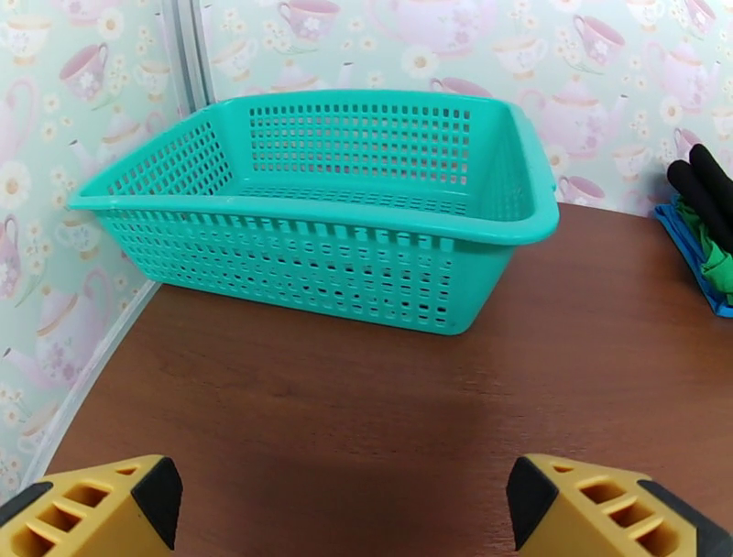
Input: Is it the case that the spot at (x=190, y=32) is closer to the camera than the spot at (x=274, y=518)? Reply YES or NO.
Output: NO.
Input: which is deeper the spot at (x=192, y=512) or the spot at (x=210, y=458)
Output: The spot at (x=210, y=458).
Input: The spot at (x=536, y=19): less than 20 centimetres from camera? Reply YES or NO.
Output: NO.
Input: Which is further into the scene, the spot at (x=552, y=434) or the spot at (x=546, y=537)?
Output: The spot at (x=552, y=434).
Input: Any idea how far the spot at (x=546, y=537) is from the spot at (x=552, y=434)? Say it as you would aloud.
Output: Thirteen centimetres.
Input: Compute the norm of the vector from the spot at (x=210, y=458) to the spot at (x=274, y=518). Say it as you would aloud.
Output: Five centimetres.
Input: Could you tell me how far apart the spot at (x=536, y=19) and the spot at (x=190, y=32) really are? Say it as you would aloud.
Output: Thirty-nine centimetres.
